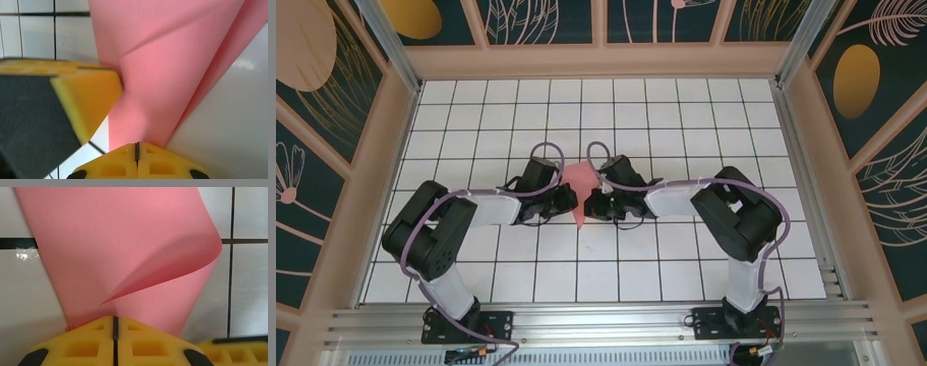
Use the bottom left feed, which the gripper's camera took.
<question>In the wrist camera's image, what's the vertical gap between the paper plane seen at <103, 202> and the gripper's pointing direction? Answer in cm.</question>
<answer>Moving 5.1cm up aligns it.</answer>
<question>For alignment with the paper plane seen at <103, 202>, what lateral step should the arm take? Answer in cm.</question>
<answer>0.6cm left, more or less.</answer>
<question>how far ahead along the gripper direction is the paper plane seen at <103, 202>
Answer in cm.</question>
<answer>2.3cm forward.</answer>
